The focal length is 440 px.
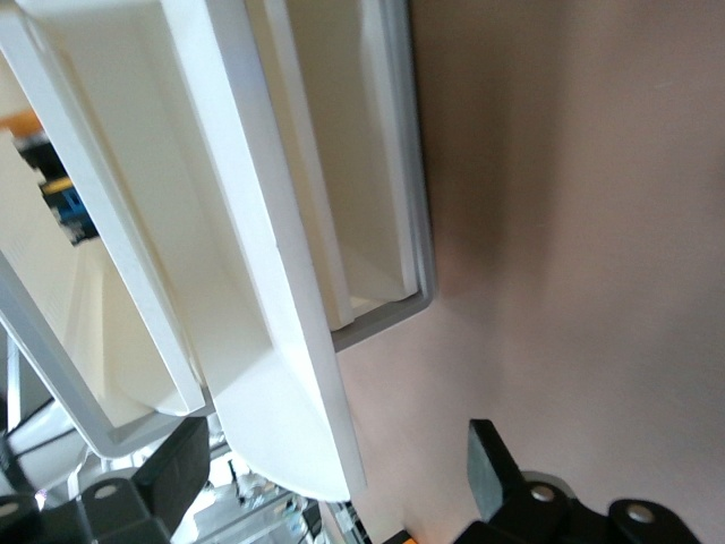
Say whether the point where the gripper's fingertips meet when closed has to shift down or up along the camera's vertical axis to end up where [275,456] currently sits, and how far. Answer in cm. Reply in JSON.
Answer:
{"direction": "down", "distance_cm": 4.7}

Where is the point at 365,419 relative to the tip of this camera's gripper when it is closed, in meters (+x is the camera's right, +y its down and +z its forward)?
(0.009, 0.195, 0.626)

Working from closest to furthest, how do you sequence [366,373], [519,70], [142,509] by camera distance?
[142,509] < [519,70] < [366,373]

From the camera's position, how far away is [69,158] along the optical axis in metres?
0.221

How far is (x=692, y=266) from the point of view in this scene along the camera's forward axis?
18.8 centimetres

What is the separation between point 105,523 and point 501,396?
1.050 feet

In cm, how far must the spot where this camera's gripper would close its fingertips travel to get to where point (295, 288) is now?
6.1

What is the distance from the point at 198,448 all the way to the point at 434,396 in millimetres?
374

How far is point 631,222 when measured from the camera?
20.6cm

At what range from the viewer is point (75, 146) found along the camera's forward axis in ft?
0.723

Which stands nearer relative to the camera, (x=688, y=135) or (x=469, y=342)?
(x=688, y=135)

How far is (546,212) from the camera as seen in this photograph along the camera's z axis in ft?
0.823

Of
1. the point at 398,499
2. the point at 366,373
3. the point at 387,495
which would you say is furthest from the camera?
the point at 387,495

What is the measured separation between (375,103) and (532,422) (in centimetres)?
26.9

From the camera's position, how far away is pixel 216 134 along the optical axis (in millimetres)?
187

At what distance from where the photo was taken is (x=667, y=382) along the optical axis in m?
0.218

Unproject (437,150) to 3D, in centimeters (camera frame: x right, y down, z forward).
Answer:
(5.3, -9.3, 32.3)

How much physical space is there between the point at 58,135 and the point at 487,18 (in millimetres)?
232

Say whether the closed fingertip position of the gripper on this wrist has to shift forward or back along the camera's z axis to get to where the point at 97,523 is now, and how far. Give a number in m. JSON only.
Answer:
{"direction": "back", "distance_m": 0.068}

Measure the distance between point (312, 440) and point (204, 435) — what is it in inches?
5.17

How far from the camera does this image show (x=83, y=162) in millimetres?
225

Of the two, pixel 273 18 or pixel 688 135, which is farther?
pixel 273 18

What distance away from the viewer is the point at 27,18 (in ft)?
0.668

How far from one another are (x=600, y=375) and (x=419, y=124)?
0.213m

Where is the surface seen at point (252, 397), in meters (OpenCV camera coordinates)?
(-0.082, 0.086, 0.314)

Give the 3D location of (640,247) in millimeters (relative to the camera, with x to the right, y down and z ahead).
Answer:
(130, -14, 206)

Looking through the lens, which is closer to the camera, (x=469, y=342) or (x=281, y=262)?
(x=281, y=262)
